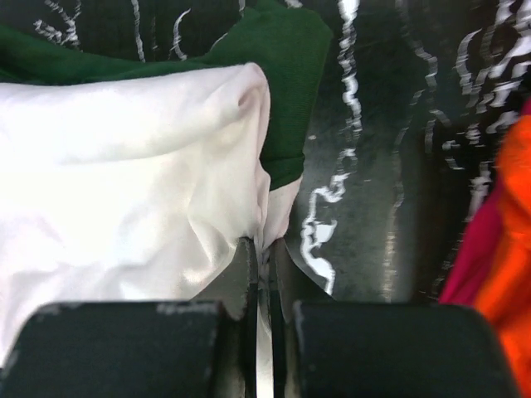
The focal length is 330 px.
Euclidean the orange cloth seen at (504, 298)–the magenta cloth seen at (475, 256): 1.5 inches
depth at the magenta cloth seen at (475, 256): 9.2 inches
